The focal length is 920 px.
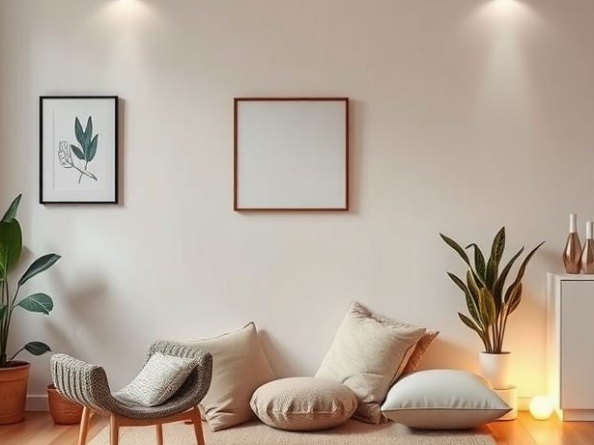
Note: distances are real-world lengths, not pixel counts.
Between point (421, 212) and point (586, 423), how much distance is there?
151 centimetres

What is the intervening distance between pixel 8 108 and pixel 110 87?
2.08 ft

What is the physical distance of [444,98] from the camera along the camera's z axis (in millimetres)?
5437

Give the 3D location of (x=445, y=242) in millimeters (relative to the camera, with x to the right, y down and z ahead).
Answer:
(868, 119, 5376)

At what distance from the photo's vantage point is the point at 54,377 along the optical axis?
4222 millimetres

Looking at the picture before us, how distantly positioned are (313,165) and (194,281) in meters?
0.99

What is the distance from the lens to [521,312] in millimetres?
5437

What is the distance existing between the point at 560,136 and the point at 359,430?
81.9 inches

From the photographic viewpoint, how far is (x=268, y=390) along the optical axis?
4977mm

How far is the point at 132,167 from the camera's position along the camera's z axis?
5.51 metres

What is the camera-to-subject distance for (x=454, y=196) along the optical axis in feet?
17.9

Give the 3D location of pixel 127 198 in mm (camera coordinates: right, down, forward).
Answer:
(-1013, -144, 5511)

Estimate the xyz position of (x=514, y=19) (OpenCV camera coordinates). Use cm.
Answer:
(127, -119, 542)

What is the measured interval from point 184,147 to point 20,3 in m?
1.31

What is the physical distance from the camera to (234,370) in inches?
201

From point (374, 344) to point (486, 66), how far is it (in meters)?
1.76

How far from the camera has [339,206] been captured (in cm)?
545

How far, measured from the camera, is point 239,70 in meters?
5.47
